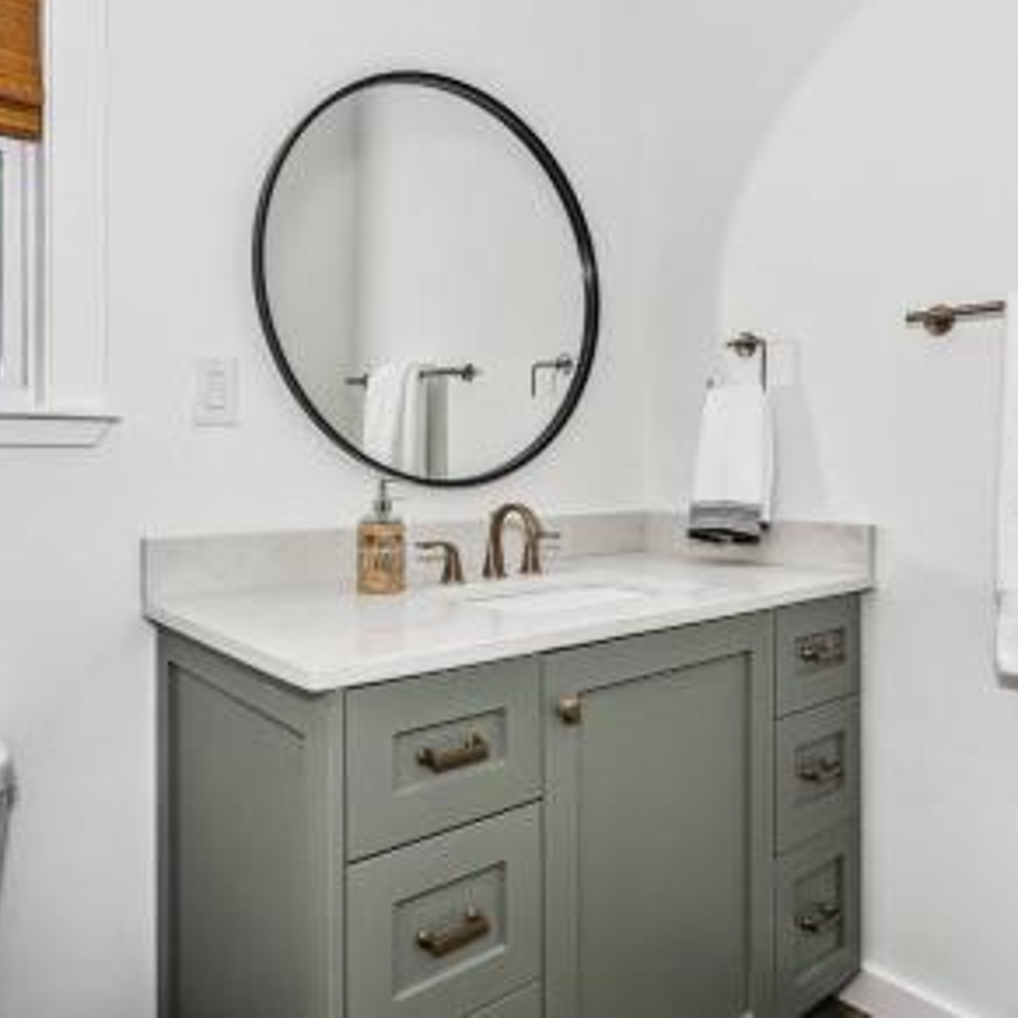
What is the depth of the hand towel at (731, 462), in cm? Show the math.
Edge pixels: (743, 380), (727, 543)
True size ~ 32.7 cm
Apparent size = sqrt((743 - 727)**2 + (543 - 380)**2) = 164 px
Focal length ~ 950 px
Distance from the camera = focal length * true size / apparent size = 950 * 32.7 / 164 = 189.4 cm
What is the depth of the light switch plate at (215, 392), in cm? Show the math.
Edge pixels: (216, 357), (214, 427)
True size ~ 11.6 cm
Apparent size = sqrt((216 - 214)**2 + (427 - 357)**2) = 70 px
Distance from the camera = focal length * true size / apparent size = 950 * 11.6 / 70 = 157.4 cm
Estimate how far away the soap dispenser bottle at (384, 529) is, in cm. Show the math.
Edge pixels: (382, 479), (382, 595)
True size ~ 19.5 cm
Apparent size = 595 - 479 = 116 px
Distance from the camera = focal length * true size / apparent size = 950 * 19.5 / 116 = 159.7 cm
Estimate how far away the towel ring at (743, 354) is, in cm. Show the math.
Edge pixels: (732, 335), (767, 389)
True size ~ 13.4 cm
Apparent size = sqrt((767 - 732)**2 + (389 - 335)**2) = 64 px
Distance from the camera = focal length * true size / apparent size = 950 * 13.4 / 64 = 198.9 cm
